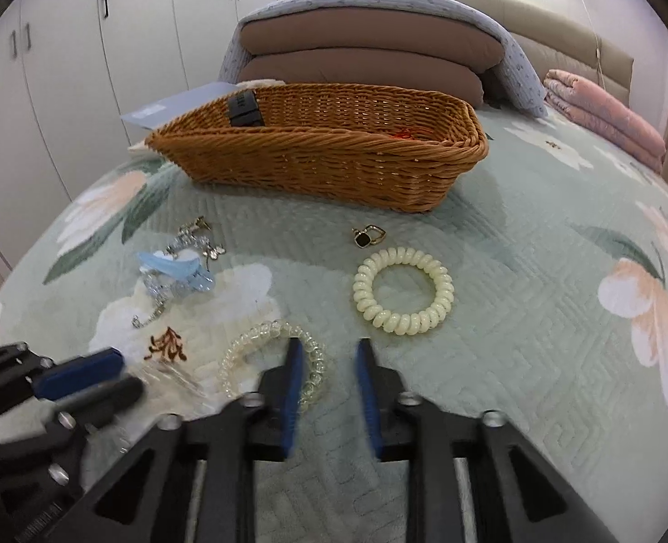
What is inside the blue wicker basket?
The basket is brown, not blue; a dark object and something red are in it.
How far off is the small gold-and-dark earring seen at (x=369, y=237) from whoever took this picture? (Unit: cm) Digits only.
17.0
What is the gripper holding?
Nothing; its jaws are empty.
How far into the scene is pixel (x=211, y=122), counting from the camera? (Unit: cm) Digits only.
26.6
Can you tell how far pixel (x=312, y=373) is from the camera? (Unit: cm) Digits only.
11.9
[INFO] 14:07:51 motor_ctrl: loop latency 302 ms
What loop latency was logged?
The logged loop latency was 302 ms.
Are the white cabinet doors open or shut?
The white cabinet doors are shut.
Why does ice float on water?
Ice floats because it is less dense than liquid water.
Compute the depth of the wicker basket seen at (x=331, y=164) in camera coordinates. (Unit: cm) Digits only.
17.0
